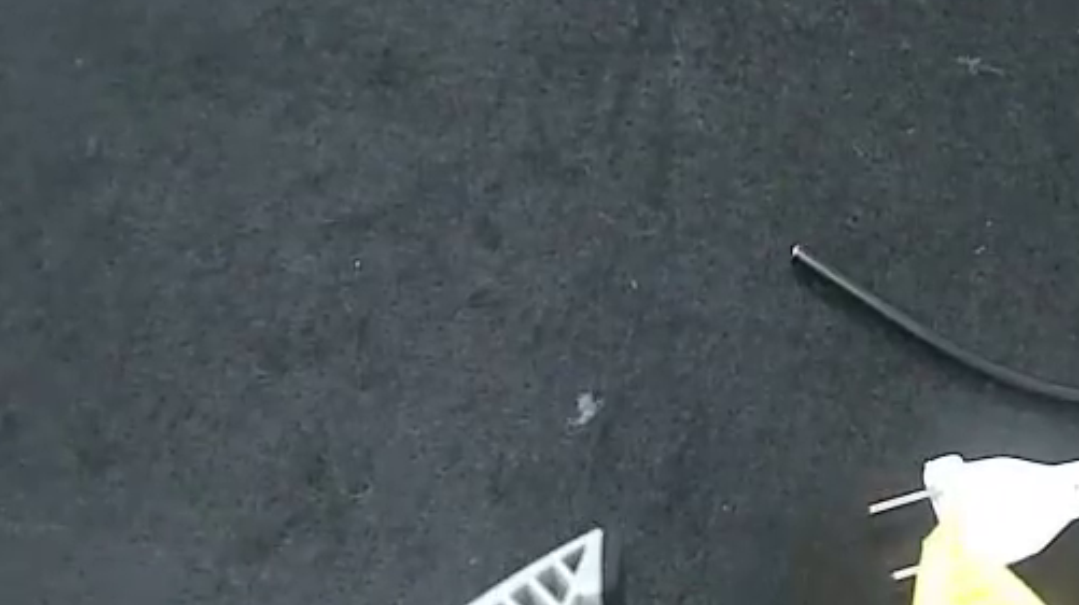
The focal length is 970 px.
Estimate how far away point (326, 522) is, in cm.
18.5
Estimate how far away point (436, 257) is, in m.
0.199
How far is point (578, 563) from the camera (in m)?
0.121
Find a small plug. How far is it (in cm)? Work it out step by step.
Position in the image: (1030, 496)
Edge pixels: (1028, 460), (1029, 555)
Span in pixels = √((1029 - 1028)² + (555 - 460)²) = 95 px
Physical span ≈ 1.7 cm
Depth = focal length · physical span / span in pixels = 970 · 1.7 / 95 = 17.4 cm
